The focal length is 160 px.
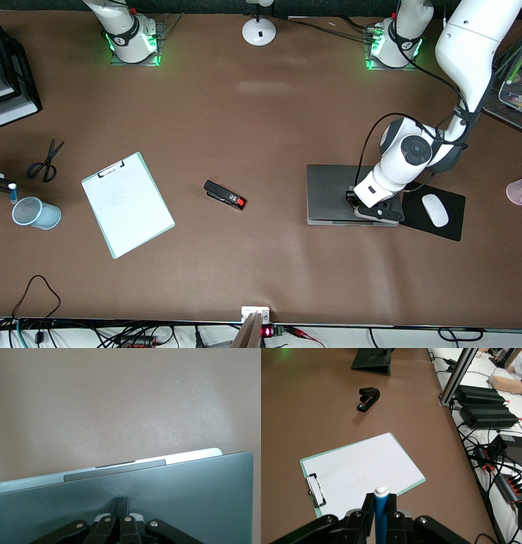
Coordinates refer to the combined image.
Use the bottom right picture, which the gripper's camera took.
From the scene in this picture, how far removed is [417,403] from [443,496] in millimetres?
455

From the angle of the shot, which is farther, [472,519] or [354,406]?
[354,406]

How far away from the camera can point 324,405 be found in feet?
2.03

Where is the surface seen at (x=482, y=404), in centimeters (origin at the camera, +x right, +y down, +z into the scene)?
(43.9, -20.7, 76.2)

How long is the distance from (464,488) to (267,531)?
1.697 feet

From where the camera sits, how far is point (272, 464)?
1.397 feet

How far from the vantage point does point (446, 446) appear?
1.978 feet

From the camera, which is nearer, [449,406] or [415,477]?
[415,477]

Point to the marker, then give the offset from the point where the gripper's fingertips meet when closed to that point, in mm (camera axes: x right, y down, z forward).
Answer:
(380,511), offset (0, 1, -16)

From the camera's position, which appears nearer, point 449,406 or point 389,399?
point 389,399

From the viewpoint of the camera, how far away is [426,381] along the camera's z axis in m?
0.92

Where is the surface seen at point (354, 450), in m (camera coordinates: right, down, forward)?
(-0.121, 0.014, 0.504)

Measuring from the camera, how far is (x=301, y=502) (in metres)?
0.38

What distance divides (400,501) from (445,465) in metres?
0.21

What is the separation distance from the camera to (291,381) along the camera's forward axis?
682mm

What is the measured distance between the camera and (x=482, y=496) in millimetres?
495

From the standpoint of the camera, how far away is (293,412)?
1.850 ft

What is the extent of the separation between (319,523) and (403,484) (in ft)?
1.21
